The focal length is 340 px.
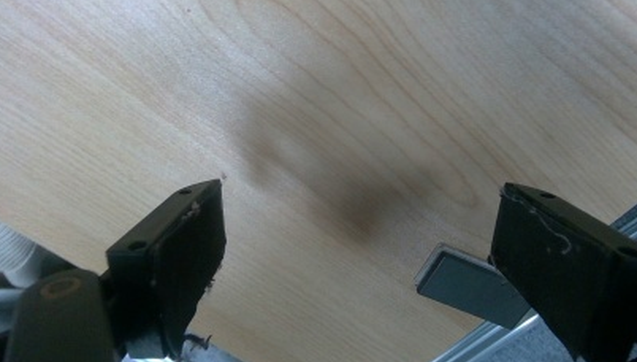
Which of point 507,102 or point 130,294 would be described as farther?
point 507,102

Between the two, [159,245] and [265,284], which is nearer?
[159,245]

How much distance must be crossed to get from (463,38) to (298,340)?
13.4 centimetres

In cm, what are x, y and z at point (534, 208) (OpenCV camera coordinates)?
(5.1, 0.7, 8.0)

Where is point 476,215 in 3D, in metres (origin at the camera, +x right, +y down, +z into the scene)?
(0.057, 0.012, 0.124)

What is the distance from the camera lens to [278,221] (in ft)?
0.42

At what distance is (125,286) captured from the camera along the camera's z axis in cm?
6.4

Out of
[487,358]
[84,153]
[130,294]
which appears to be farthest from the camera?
[487,358]

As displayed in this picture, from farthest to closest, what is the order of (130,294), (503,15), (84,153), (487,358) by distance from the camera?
(487,358), (84,153), (503,15), (130,294)

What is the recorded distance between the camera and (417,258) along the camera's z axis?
0.434 ft

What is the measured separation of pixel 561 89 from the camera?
0.349 ft

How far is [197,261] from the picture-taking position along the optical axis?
0.271ft

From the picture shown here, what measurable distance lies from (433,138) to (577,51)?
0.05m

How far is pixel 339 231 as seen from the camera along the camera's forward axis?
13.0 cm

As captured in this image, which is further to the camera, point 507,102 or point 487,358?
point 487,358

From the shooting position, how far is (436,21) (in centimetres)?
10.1

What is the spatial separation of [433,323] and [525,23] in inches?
4.57

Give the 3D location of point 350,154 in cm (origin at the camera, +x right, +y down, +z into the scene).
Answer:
(1.1, -0.9, 11.8)

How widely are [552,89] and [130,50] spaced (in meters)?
0.13

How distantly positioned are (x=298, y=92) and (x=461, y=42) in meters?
0.05

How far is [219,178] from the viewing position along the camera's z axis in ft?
0.41

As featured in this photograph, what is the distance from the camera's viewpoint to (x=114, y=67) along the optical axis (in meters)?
0.11

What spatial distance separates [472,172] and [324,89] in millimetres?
58
